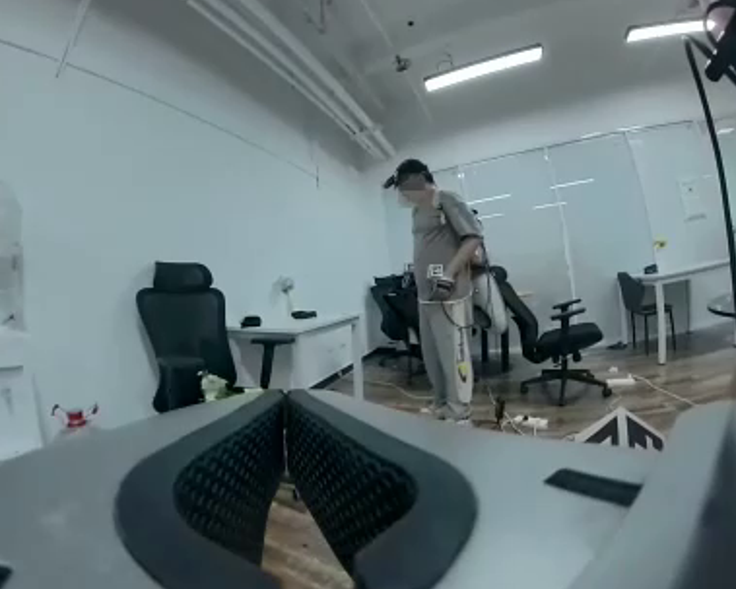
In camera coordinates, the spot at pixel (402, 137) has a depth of 152.4in.
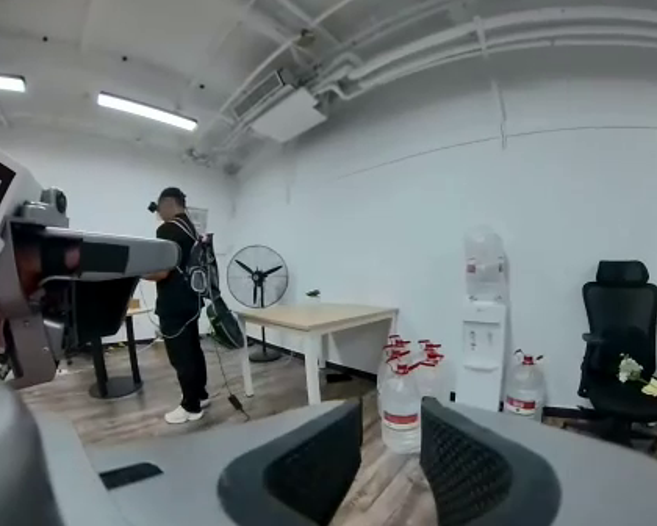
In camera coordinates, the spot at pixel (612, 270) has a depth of 30.1in.
